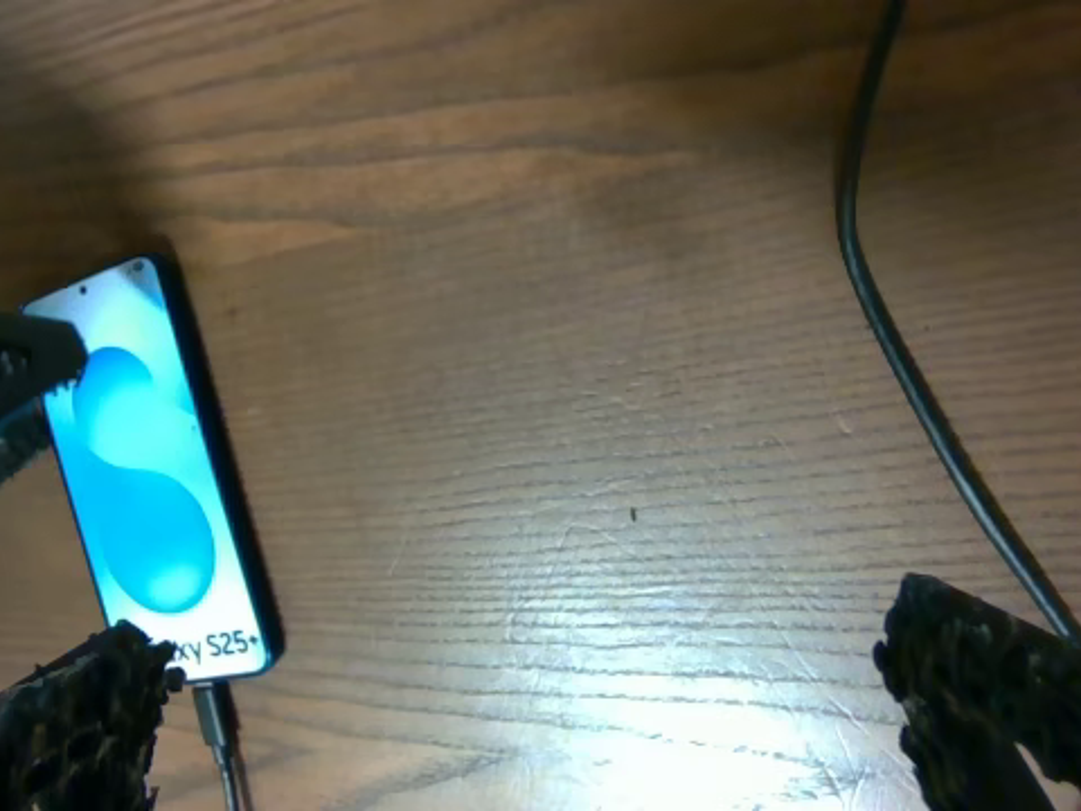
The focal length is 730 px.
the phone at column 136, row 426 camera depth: 26.7 cm
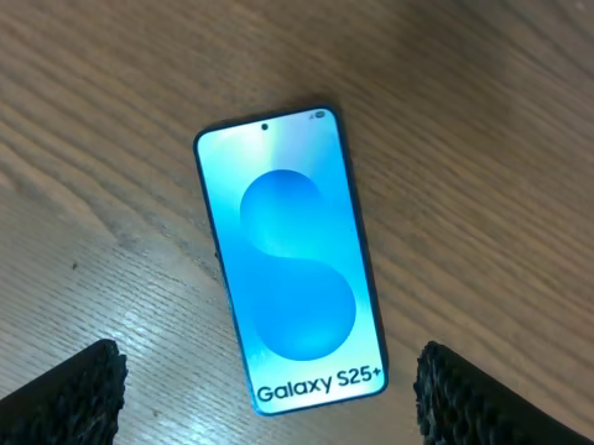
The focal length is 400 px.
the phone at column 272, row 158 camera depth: 20.4 cm
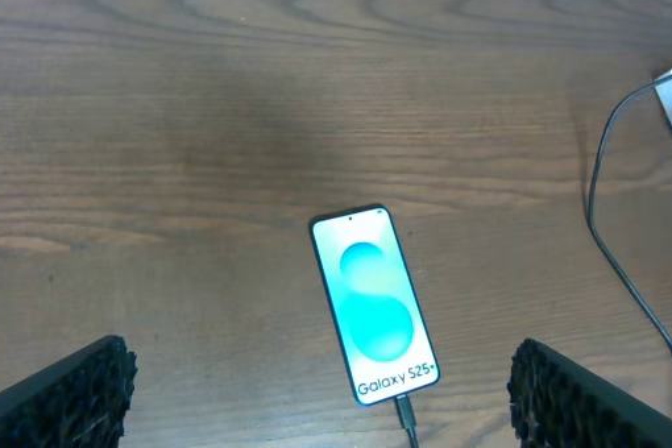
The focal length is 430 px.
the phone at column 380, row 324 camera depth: 36.0 cm
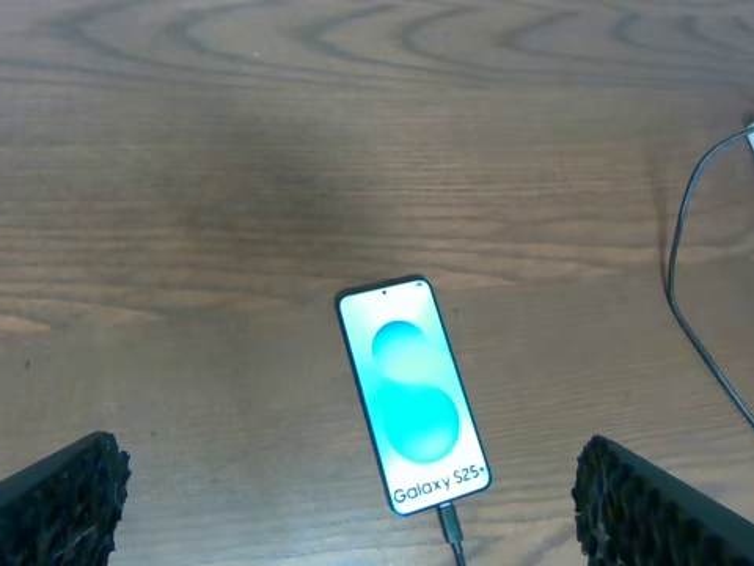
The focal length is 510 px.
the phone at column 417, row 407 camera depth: 36.2 cm
